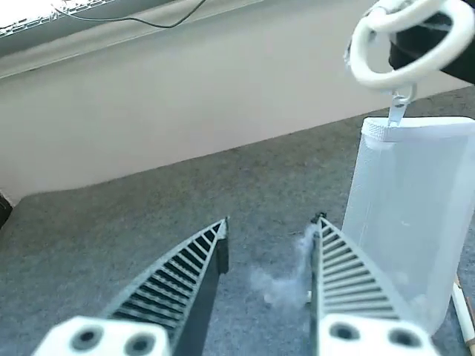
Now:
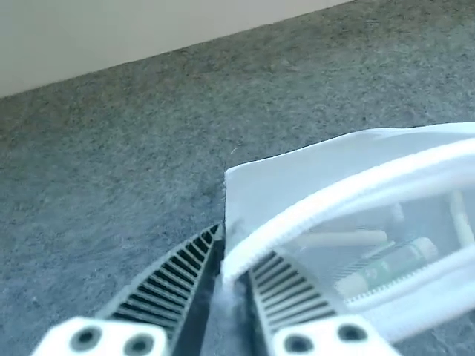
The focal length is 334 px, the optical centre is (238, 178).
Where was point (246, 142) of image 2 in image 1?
[287, 221]
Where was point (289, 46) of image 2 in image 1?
[319, 148]
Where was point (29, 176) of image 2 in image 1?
[122, 243]
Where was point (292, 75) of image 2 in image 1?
[321, 170]
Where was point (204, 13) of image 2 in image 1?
[253, 124]
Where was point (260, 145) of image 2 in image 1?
[298, 225]
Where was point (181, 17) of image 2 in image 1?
[236, 126]
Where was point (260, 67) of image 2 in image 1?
[297, 164]
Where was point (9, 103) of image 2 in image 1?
[105, 187]
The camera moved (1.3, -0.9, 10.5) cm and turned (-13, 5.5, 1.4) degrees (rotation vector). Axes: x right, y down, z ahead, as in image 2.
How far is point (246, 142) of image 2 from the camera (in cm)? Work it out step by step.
Match in image 1: (287, 221)
Lens distortion: small
With the camera's turn undone = (287, 221) rotated by (13, -5.5, -1.4) degrees = (254, 144)
Disparity in x = 254 - 246 = 8 px, too small to triangulate
Estimated depth ~ 32.8 cm
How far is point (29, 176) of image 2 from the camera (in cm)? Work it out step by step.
Match in image 1: (122, 243)
Lens distortion: small
With the camera's turn undone = (122, 243) rotated by (13, -5.5, -1.4) degrees = (88, 171)
Disparity in x = 88 - 29 = 59 px
Pixels from centre = 88 - 238 = -150 px
Depth = (focal length * move right - pixels from centre * move ahead) / disparity = (334 * 1.3 - (-150) * 10.5) / 59 = (434.2 - (-1575)) / 59 = 2009.2 / 59 = 34.1 cm
